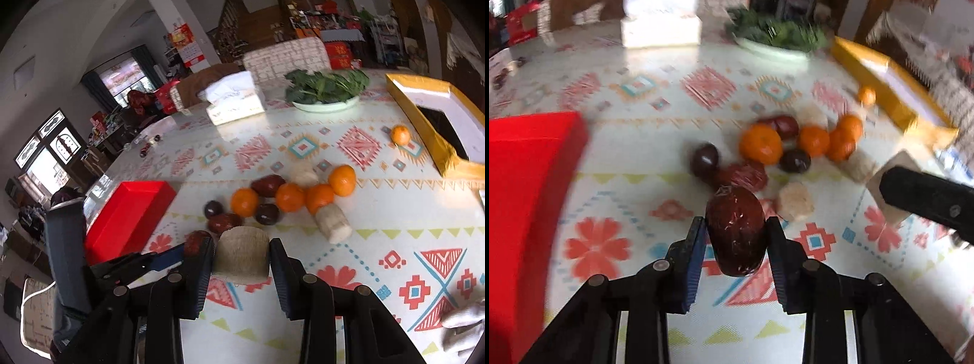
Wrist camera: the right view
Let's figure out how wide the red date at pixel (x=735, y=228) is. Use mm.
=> approx. 29 mm
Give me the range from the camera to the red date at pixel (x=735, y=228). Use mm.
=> approx. 102 mm
